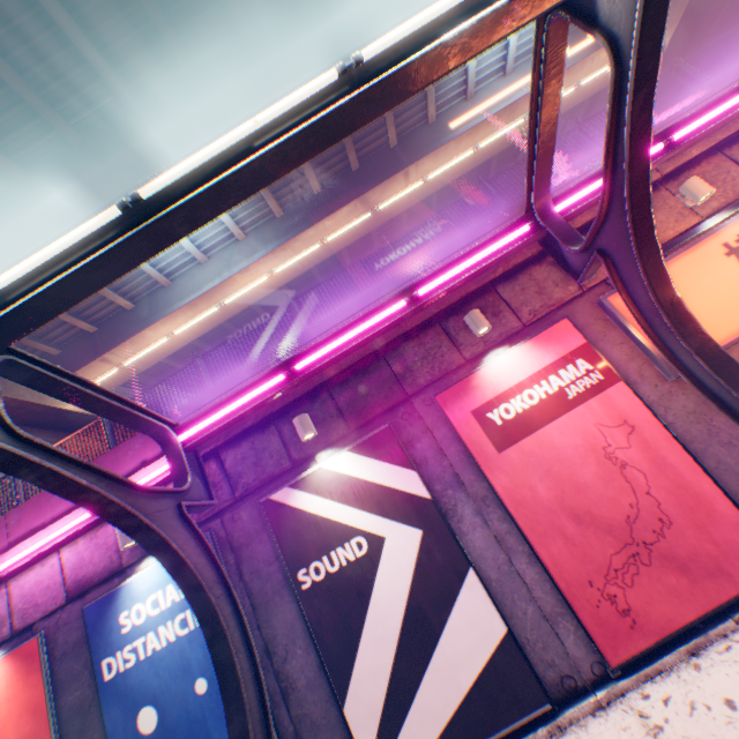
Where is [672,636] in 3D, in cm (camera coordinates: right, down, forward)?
(402, 354, 490)

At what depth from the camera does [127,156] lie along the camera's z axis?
30.9 feet

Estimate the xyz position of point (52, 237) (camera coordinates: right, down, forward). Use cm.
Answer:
(-867, -362, 1011)

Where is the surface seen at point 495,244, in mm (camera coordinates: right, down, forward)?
(2050, -2032, 5992)

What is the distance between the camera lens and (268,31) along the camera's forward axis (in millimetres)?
9617

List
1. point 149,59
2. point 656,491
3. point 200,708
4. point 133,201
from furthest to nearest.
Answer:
point 149,59
point 200,708
point 656,491
point 133,201

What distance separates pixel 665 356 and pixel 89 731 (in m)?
10.6

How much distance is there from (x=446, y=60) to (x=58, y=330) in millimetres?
16842

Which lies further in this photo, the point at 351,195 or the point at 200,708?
the point at 351,195

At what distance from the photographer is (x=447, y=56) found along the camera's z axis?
3445mm

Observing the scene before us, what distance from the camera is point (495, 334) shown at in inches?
260

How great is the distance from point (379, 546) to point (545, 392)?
12.0 feet

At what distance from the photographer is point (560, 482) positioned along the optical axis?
5.59 metres

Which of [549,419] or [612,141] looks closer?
[612,141]

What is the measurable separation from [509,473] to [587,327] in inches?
114

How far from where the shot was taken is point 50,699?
6.18 m

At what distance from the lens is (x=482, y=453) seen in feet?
19.5

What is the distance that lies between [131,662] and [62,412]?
1245 cm

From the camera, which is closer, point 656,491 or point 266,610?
point 656,491

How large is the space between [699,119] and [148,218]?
329 inches

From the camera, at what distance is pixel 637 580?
504cm

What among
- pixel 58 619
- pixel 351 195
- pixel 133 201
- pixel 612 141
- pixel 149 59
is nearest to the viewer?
pixel 133 201

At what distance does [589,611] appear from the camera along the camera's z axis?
505cm
